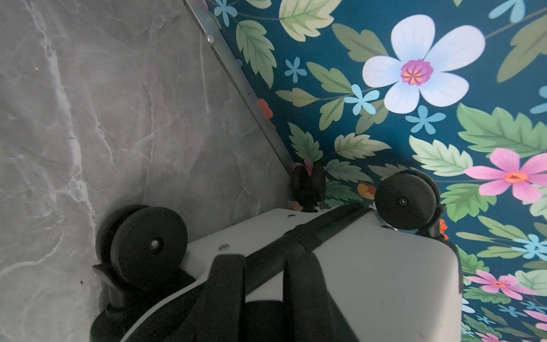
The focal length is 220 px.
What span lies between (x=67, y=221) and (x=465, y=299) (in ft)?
2.116

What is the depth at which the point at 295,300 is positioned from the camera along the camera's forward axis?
68mm

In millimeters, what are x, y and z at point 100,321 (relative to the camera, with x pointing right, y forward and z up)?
(-139, 169, -113)

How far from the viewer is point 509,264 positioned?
322 mm

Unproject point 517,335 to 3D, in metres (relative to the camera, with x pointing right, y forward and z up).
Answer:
(0.480, 0.438, -0.302)

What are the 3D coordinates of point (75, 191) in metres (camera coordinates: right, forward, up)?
(-0.156, 0.167, -0.015)

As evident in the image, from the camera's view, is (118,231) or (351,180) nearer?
(118,231)

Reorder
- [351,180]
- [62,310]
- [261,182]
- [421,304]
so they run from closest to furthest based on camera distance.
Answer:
[421,304] → [62,310] → [261,182] → [351,180]

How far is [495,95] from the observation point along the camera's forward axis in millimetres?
193

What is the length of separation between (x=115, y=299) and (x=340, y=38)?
29.5 cm

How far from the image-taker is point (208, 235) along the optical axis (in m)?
0.252

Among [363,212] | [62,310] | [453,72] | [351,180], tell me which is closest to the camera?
[62,310]

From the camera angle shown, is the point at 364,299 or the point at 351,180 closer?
the point at 364,299

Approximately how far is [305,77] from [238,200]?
166 mm

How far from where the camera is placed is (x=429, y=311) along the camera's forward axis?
13.0 centimetres

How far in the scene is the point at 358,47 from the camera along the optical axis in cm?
21.8

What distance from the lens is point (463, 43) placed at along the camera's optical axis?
0.179 metres

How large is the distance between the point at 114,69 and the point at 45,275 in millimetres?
160

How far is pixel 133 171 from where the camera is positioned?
0.196 meters

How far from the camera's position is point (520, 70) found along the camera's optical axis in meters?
0.174

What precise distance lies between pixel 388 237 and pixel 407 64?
153 mm

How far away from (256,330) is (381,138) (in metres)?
0.268
